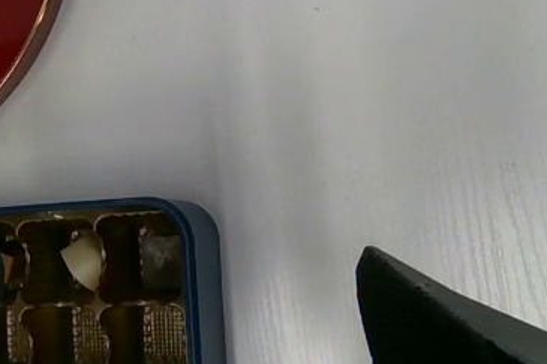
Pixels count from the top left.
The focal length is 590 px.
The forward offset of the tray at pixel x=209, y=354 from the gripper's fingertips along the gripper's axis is 35 millimeters.
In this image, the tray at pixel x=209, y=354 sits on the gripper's right.
